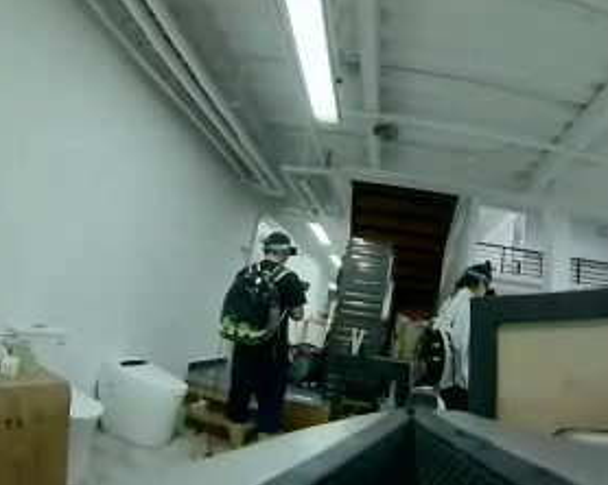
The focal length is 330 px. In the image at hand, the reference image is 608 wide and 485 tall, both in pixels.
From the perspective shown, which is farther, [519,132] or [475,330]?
[519,132]

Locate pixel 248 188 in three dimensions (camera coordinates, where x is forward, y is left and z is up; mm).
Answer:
(4078, 678, 640)

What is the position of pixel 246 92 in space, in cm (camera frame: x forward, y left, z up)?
(275.3, 52.7, 125.2)

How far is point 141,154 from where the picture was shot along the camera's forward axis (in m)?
2.352

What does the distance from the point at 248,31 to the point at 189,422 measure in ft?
9.330

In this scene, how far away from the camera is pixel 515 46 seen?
151.4cm

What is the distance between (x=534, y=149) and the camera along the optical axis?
231.4cm

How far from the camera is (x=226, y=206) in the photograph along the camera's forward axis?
364.7 centimetres

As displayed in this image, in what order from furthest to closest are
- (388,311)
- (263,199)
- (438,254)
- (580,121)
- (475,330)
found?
(263,199) → (438,254) → (388,311) → (580,121) → (475,330)

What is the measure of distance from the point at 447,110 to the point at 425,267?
7.743 ft

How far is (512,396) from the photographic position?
0.132 m

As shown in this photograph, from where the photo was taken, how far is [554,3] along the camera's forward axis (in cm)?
114.6

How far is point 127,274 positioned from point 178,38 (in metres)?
1.583

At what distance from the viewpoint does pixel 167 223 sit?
2.756 metres

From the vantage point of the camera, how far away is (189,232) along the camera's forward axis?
3.059m

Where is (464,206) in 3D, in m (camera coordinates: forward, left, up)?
(3.336, -1.752, 0.418)

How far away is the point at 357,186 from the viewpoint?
144.20 inches

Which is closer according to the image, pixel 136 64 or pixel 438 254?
pixel 136 64

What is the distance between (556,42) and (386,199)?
7.945 feet

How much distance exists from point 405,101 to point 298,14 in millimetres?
1182

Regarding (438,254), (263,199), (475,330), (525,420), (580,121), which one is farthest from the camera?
(263,199)

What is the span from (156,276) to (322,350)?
69.64 inches

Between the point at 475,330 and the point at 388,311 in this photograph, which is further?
the point at 388,311
